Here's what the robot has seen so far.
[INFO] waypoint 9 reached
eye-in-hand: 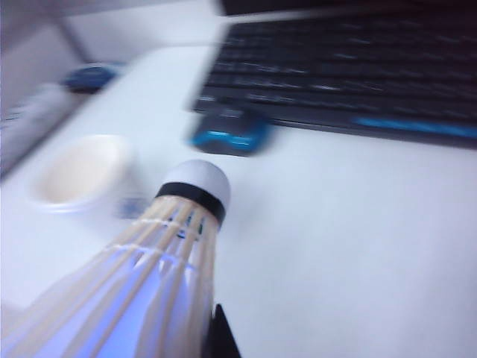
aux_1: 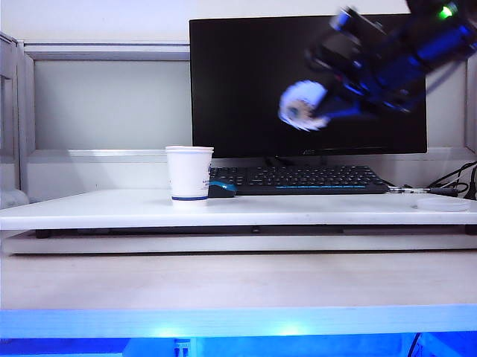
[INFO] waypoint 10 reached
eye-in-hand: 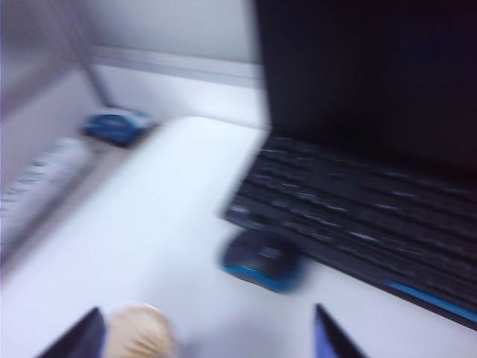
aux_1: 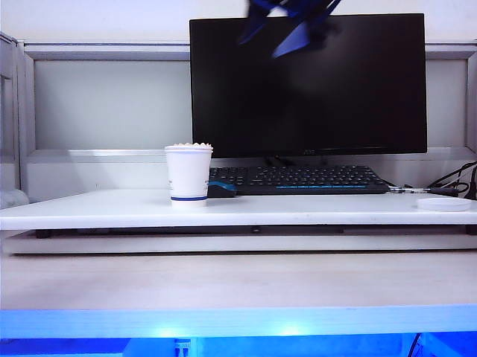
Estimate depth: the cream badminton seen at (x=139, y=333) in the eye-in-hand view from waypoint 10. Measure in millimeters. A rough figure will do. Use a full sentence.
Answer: The cream badminton seen at (x=139, y=333) in the eye-in-hand view from waypoint 10 is at a depth of 274mm.
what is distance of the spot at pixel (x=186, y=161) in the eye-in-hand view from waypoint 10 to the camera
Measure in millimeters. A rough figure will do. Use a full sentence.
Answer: The spot at pixel (x=186, y=161) in the eye-in-hand view from waypoint 10 sits 539mm from the camera.
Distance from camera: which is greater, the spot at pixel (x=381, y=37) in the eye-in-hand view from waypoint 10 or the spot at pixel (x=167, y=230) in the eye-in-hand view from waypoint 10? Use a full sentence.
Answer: Seen from the camera, of the spot at pixel (x=381, y=37) in the eye-in-hand view from waypoint 10 and the spot at pixel (x=167, y=230) in the eye-in-hand view from waypoint 10 the further one is the spot at pixel (x=167, y=230) in the eye-in-hand view from waypoint 10.
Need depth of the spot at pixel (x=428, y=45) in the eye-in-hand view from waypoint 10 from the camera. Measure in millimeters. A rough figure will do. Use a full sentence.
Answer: The spot at pixel (x=428, y=45) in the eye-in-hand view from waypoint 10 lies at roughly 255mm from the camera.
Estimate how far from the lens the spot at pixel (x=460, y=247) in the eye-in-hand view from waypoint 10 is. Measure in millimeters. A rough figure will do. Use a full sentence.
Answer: The spot at pixel (x=460, y=247) in the eye-in-hand view from waypoint 10 lies at roughly 319mm from the camera.
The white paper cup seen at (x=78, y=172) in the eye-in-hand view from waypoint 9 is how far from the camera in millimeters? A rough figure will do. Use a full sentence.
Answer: In camera coordinates, the white paper cup seen at (x=78, y=172) in the eye-in-hand view from waypoint 9 has a depth of 271mm.
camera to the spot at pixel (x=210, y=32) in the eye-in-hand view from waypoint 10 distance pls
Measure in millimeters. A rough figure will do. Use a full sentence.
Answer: The camera depth at the spot at pixel (x=210, y=32) in the eye-in-hand view from waypoint 10 is 499mm.
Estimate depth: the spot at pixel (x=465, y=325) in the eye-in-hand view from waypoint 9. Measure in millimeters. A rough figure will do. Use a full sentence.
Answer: Relative to the camera, the spot at pixel (x=465, y=325) in the eye-in-hand view from waypoint 9 sits at a depth of 196mm.
